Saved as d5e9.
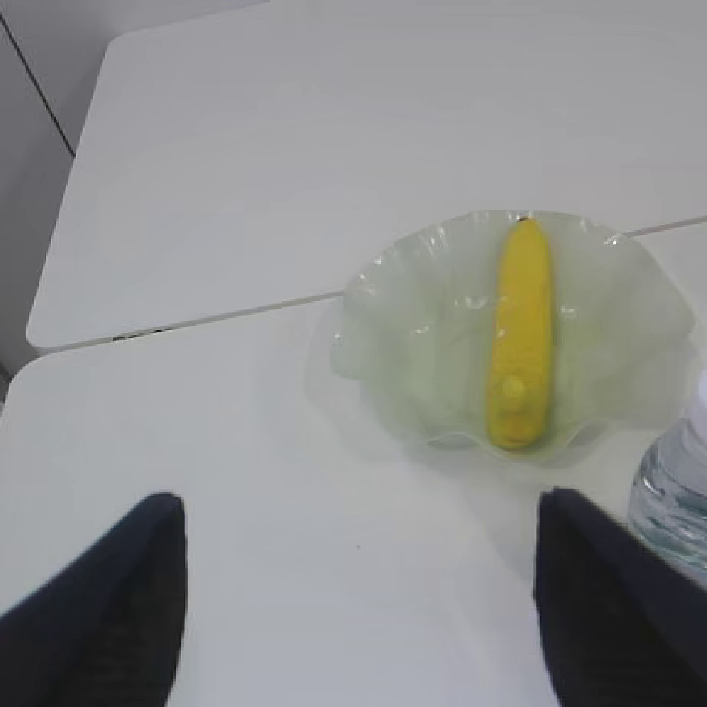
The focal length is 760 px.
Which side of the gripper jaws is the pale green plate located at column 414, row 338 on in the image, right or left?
Right

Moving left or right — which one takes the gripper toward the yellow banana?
Right

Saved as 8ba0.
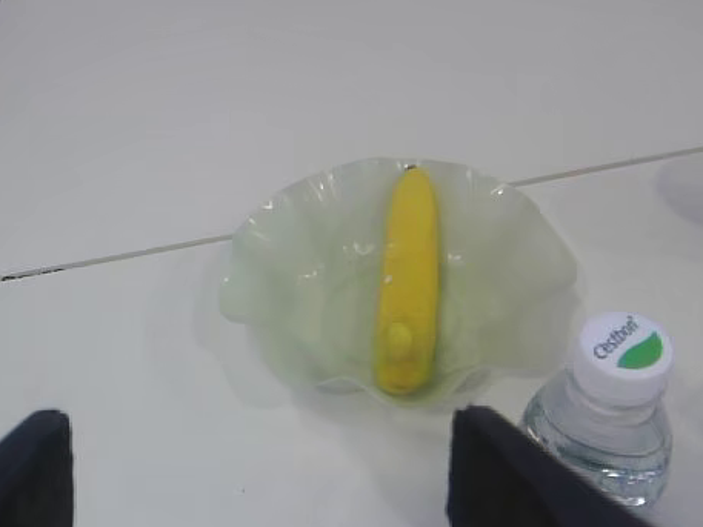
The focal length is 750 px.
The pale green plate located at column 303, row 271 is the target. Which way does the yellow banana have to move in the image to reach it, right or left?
Left

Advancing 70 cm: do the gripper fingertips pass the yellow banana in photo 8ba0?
Yes

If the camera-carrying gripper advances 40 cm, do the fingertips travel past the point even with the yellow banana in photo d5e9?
Yes

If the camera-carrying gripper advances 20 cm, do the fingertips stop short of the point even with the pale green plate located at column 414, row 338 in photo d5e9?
Yes

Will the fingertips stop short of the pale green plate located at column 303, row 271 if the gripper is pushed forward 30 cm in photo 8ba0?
Yes

